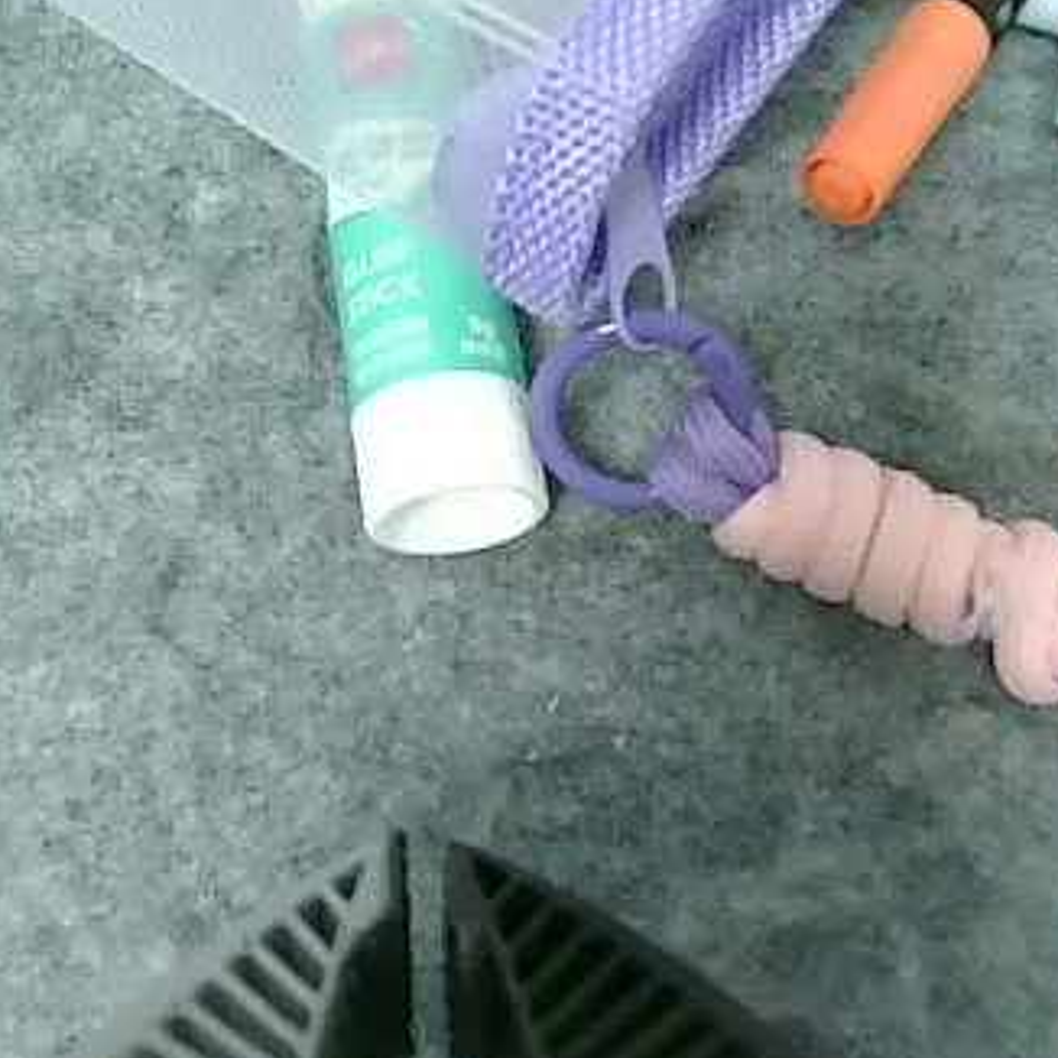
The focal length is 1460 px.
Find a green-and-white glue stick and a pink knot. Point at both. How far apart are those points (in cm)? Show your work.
Green-and-white glue stick: at (404, 352), depth ≈ 15.4 cm
Pink knot: at (920, 553), depth ≈ 15.2 cm
Offset in the image plane ≈ 5.8 cm
Depth offset = 15.4 - 15.2 = 0.2 cm
Total distance = sqrt(offset in the image plane^2 + depth offset^2) = sqrt(5.8^2 + 0.2^2) = 5.8 cm
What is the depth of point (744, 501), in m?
0.155
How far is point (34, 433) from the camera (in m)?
0.171
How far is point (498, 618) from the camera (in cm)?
16.4
